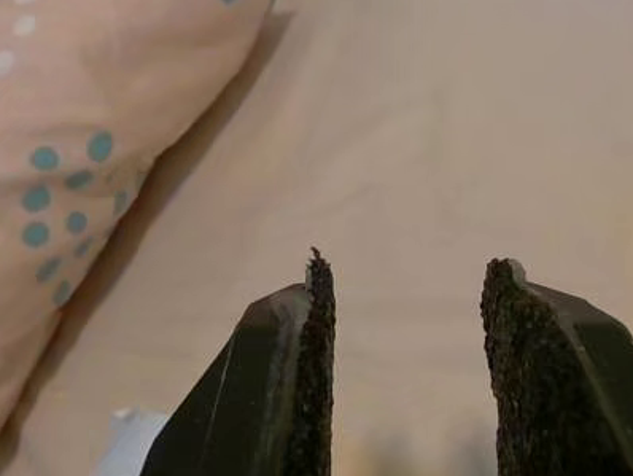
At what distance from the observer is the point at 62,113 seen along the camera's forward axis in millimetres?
330

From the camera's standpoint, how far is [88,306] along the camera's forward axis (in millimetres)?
378

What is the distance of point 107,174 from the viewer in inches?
13.81

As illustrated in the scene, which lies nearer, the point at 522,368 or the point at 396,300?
the point at 522,368

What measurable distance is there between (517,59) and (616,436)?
1.043ft

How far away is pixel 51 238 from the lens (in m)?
0.332

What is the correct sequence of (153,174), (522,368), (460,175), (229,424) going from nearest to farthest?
(229,424)
(522,368)
(460,175)
(153,174)

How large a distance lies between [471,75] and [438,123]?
0.038m

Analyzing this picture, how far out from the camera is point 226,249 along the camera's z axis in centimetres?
34.9

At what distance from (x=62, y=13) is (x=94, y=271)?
0.147 meters

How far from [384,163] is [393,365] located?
120mm

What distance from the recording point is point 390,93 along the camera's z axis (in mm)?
373

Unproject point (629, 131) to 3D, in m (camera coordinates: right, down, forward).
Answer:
(0.141, -0.048, 0.285)

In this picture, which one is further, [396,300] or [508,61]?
[508,61]

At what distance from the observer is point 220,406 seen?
70mm

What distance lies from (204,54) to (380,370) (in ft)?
0.725

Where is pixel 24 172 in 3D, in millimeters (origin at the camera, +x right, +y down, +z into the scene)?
(-141, -31, 319)

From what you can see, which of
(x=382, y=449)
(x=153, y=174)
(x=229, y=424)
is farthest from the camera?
(x=153, y=174)

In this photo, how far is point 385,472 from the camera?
9.13 inches

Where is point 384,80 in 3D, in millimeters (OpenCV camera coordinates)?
(40, -93, 383)

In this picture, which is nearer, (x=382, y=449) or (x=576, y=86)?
(x=382, y=449)

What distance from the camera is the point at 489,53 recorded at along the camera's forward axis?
1.179ft
